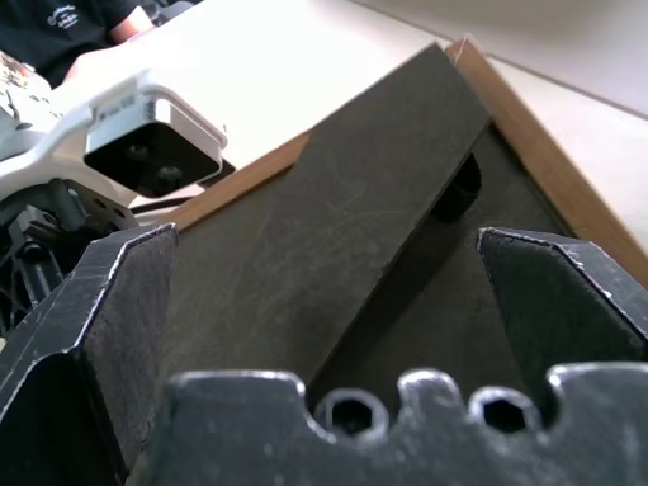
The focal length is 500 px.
1. Is the surface at (550,258) farther from the camera than the fold-out stand at (326,243)? Write 1 for yes and 0 for no.
0
2. How much distance separates the camera from the surface at (145,117)? Roughly is fine. Don't use digits.
One hundred sixty-eight millimetres.
3. Tell me the distance from the viewpoint to the surface at (254,279). Roughly is fine. Don't use digits.
One hundred seventy-three millimetres.
